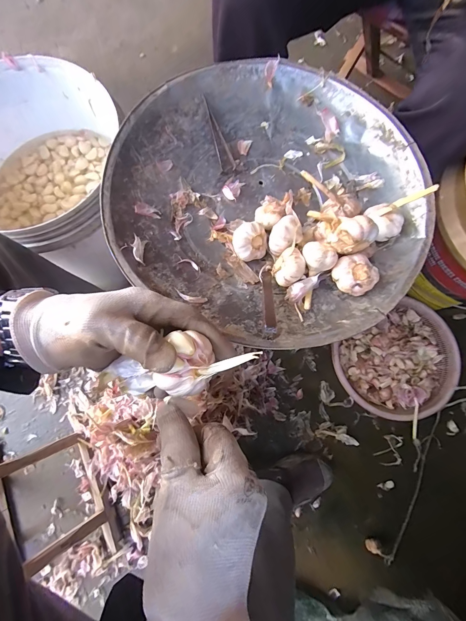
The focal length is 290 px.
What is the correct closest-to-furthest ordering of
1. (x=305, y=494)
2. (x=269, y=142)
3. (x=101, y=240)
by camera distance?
1. (x=269, y=142)
2. (x=101, y=240)
3. (x=305, y=494)

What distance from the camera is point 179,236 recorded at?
39.2cm

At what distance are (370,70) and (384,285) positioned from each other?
0.83 meters

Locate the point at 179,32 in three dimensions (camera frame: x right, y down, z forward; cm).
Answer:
(-17.0, -89.2, 92.9)

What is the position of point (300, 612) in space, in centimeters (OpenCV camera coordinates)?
(13.5, 60.7, 58.1)

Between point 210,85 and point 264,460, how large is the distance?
71.9 centimetres

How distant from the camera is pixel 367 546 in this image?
2.046 ft

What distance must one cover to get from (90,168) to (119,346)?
0.51 meters

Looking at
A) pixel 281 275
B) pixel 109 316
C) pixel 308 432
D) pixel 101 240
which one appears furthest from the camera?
pixel 308 432

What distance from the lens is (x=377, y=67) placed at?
0.85m

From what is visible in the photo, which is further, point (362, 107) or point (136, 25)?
point (136, 25)

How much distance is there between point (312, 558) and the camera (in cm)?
63.6

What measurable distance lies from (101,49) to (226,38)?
29.48 inches

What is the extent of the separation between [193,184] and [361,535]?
0.79 m

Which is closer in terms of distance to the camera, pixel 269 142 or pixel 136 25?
pixel 269 142

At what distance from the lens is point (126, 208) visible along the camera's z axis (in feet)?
1.24

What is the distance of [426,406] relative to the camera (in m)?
0.60

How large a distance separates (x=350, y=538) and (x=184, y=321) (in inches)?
27.36

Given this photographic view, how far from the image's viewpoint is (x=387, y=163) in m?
0.41

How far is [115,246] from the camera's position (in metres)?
0.35

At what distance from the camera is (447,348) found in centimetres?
63.3

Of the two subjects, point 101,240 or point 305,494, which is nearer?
point 101,240

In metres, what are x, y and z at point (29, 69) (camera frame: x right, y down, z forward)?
(-0.330, -0.391, 0.471)
